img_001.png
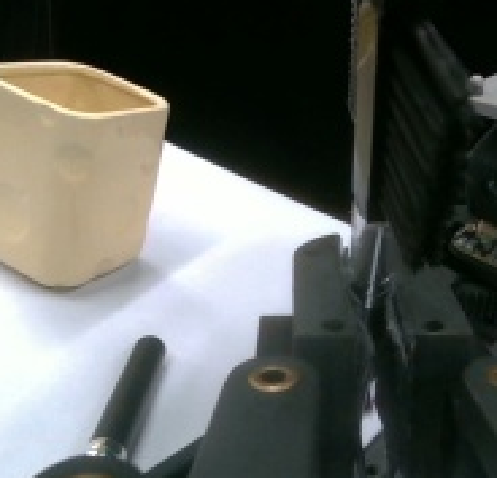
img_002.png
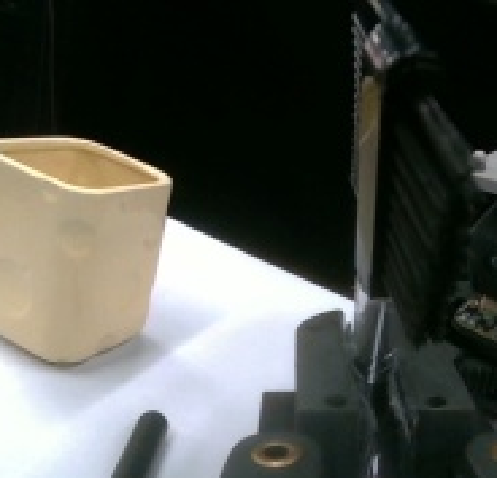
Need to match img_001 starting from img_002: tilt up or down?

down

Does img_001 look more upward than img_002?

no

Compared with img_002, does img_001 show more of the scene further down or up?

down

